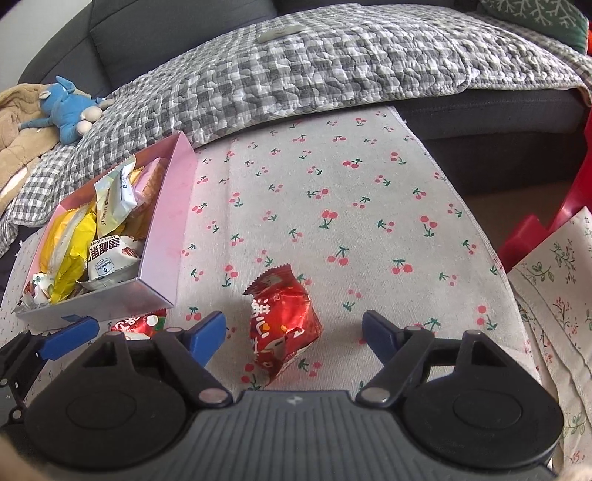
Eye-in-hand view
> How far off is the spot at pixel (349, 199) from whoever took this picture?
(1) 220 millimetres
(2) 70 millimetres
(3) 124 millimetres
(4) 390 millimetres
1
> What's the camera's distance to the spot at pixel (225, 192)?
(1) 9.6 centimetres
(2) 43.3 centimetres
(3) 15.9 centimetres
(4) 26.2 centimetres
4
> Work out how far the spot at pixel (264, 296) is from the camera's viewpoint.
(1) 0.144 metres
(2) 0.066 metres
1
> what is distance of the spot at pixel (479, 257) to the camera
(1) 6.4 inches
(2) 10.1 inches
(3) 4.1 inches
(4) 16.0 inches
1
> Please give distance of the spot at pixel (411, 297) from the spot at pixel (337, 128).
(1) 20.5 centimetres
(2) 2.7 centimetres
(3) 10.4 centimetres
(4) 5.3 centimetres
1
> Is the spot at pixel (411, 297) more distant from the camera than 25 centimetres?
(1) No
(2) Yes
1
